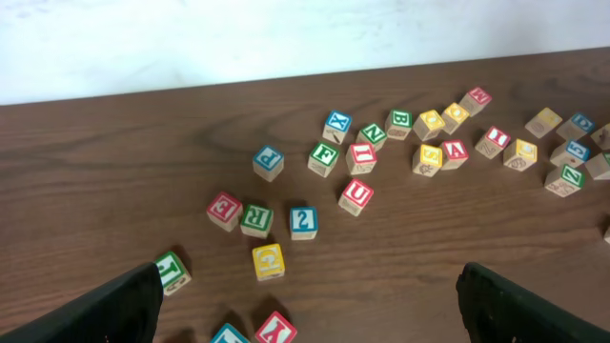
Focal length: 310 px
### What's the distance to the yellow block at [269, 261] from the camera position? Measure in meters. Just the number.
0.330

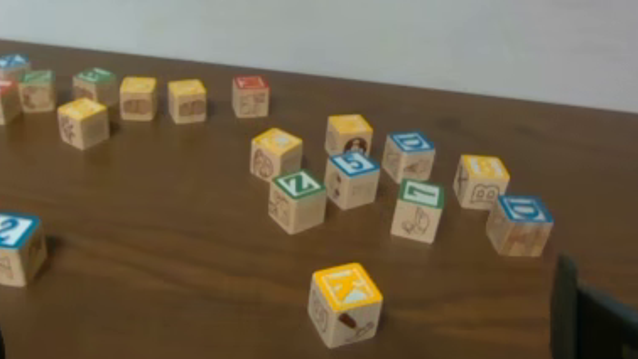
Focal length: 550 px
### What's the distance to the tighter group at [410, 157] from the camera position? Measure in meters. Just the number.
0.439

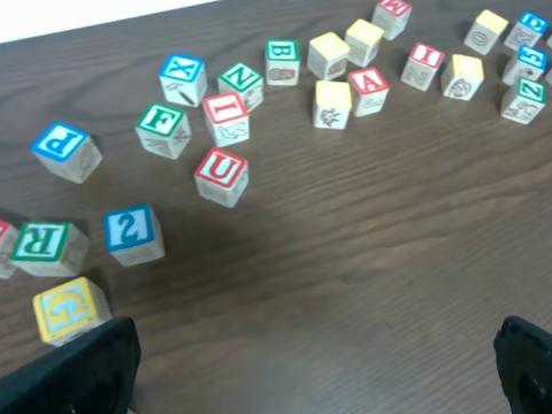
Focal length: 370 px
### What's the distance to the surface at [335, 208] from the camera position? Measure in meters. Just the number.
0.307

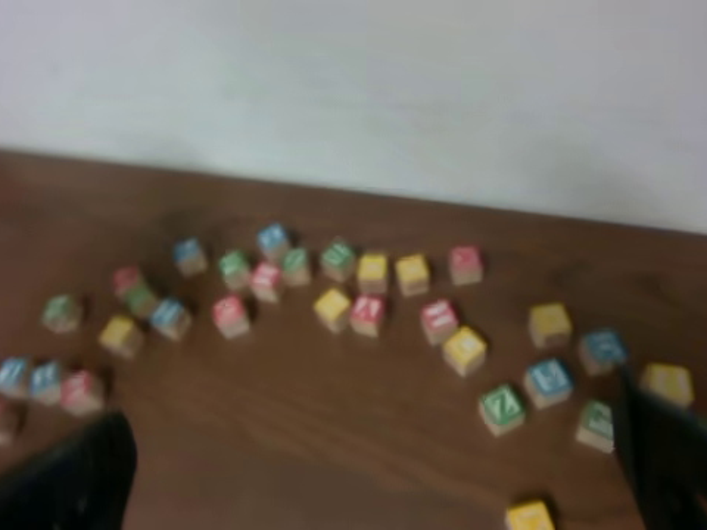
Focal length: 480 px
### What's the distance to the surface at [483, 184] from the camera position? Measure in meters. Just the number.
0.584

